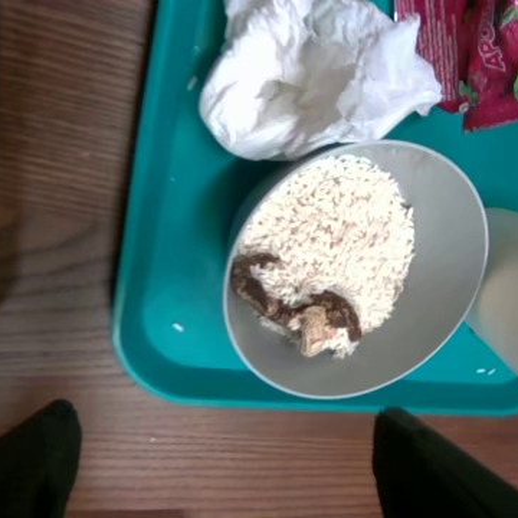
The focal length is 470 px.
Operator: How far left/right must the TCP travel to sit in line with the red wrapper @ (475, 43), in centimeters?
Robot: 9.6 cm to the right
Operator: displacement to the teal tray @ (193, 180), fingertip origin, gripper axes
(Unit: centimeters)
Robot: 1.5 cm to the left, 1.1 cm up, 13.5 cm forward
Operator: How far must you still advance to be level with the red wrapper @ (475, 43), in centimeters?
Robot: About 12.7 cm
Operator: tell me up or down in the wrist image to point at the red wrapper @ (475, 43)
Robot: Up
